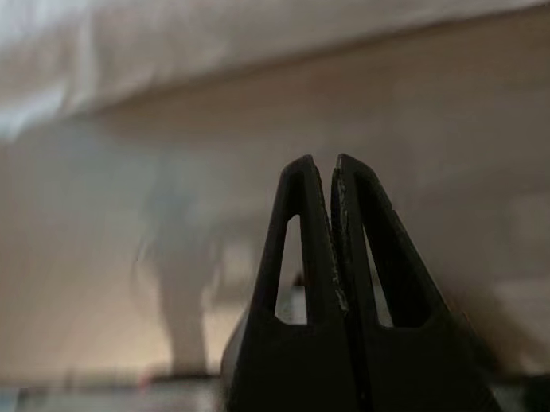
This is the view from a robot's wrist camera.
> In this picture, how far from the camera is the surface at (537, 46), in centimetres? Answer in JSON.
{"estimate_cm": 90.6}
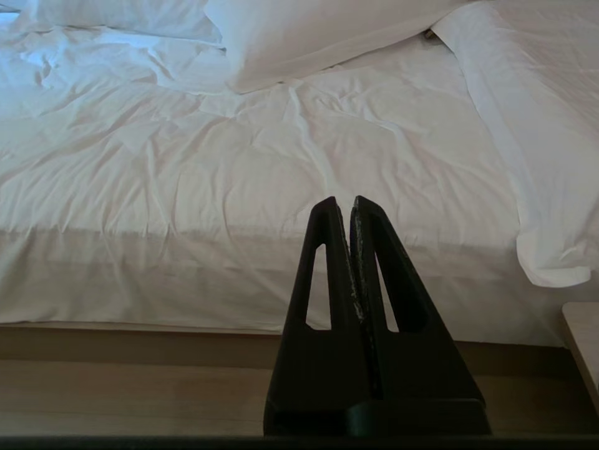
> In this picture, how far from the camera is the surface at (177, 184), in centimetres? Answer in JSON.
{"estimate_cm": 69.0}
